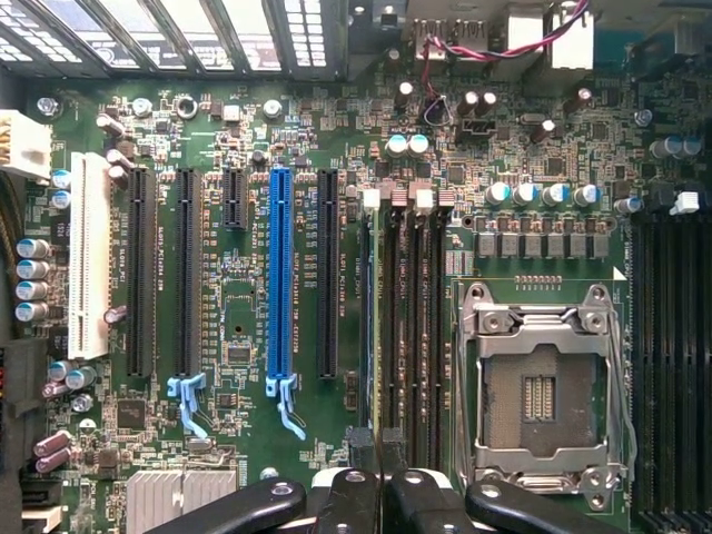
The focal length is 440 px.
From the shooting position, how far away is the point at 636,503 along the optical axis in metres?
0.197

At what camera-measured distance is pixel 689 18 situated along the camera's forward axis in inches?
7.00

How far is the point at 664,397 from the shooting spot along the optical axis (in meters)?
0.198

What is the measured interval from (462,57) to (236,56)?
0.311 feet

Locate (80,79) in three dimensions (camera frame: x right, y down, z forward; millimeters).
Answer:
(-124, -87, 196)

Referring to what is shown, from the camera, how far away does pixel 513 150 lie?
20.1 cm

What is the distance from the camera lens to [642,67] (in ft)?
0.659

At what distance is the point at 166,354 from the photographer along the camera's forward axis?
0.640 feet

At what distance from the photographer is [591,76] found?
0.202 m

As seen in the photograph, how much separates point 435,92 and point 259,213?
91 mm

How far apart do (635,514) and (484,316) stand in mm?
115

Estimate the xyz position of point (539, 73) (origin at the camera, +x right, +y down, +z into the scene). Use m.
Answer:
(0.077, -0.084, 0.183)

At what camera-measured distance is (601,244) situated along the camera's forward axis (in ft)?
0.642

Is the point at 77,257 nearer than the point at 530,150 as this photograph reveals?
Yes

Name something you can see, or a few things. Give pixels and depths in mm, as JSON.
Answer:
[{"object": "empty processor socket", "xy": [541, 389], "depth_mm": 198}, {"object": "ram", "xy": [369, 322], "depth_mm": 192}]

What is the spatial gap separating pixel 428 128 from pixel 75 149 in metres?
0.160
